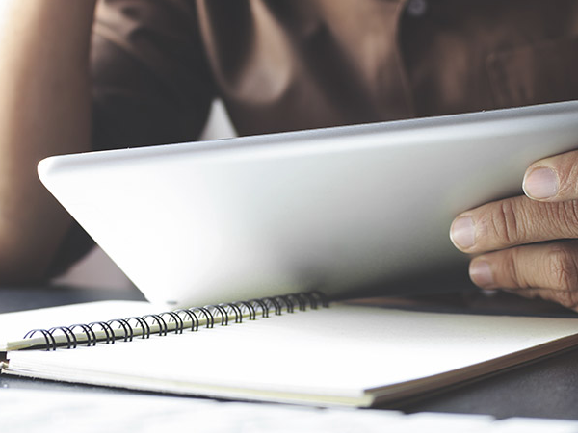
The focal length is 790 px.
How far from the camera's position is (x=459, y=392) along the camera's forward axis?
0.31 meters

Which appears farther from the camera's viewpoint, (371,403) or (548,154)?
(548,154)

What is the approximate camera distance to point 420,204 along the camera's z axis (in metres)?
0.43

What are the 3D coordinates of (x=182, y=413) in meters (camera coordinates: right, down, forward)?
(-0.03, 0.06, 0.24)

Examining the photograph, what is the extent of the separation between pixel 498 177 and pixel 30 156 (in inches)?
26.2

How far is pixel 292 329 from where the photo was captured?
0.42 m

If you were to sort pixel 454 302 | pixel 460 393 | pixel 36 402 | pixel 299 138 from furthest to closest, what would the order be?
1. pixel 454 302
2. pixel 299 138
3. pixel 460 393
4. pixel 36 402

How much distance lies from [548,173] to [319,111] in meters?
0.69

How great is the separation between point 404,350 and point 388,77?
2.28 ft

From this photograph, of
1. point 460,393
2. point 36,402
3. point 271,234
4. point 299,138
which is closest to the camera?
point 36,402

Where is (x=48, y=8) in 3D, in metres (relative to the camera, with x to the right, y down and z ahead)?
(-0.28, -0.25, 0.96)

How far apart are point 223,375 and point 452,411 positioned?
0.08 m

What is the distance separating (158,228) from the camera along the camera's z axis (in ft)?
1.57

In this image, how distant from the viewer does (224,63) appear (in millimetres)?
1111

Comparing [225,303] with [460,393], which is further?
[225,303]

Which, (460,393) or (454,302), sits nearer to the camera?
(460,393)

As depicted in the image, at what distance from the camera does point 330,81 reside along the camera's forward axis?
105 centimetres

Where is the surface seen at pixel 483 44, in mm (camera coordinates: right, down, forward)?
(235, -208, 952)

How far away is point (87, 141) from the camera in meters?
0.99

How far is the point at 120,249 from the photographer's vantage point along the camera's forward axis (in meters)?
0.51

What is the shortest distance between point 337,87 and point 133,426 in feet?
2.84

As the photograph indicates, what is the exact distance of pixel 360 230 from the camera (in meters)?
0.45

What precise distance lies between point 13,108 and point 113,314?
0.50m
